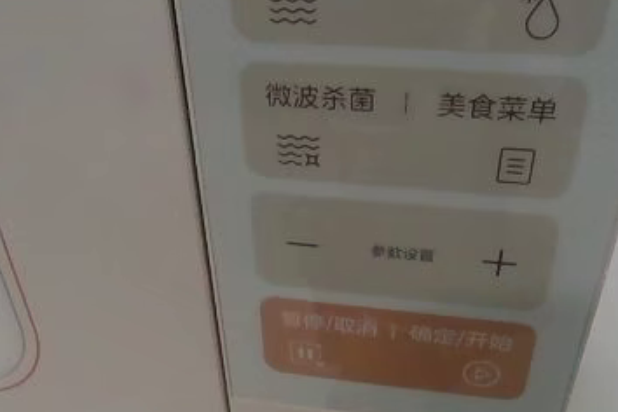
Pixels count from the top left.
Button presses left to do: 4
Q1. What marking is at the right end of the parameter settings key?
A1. It has a thin dark plus sign.

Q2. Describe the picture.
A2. A close-up, slightly tilted view shows a microwave-style control panel with Chinese labels, beige keys and an orange key at the bottom, beside a pale pinkish door.

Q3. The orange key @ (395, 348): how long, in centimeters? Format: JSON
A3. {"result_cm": 5.9}

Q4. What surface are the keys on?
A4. A pale appliance control panel

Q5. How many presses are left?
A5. There are 4 button presses left.

